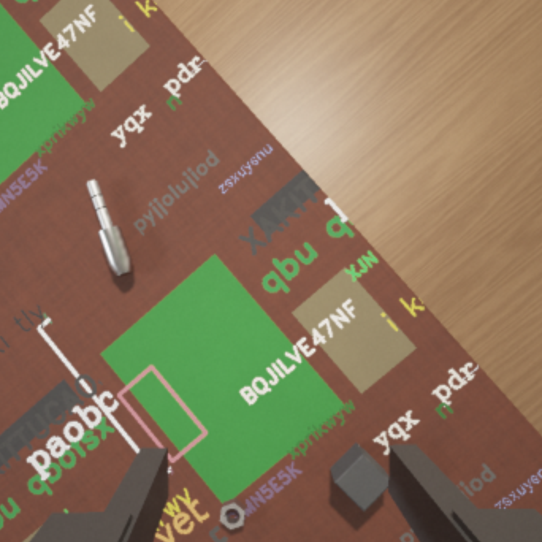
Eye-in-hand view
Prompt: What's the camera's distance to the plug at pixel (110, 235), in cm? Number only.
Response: 24.1

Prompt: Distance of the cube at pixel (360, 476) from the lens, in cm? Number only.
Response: 22.1

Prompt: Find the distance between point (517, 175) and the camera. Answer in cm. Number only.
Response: 117.5

